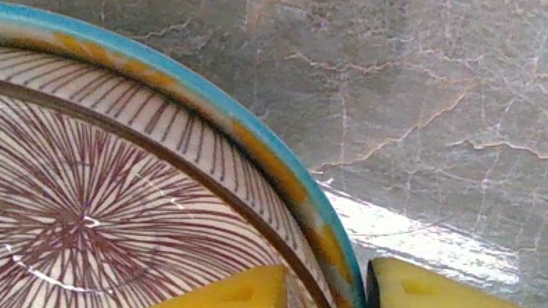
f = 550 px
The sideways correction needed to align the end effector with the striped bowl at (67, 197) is 60 mm to the left.
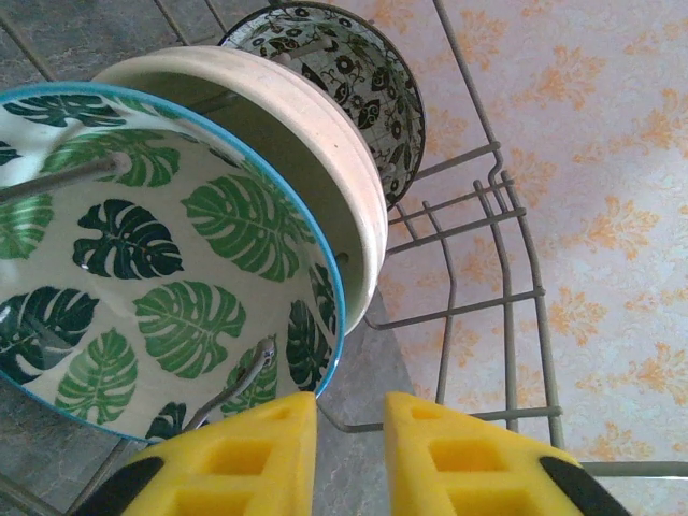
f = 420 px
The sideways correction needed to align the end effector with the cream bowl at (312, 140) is 9 mm to the left.
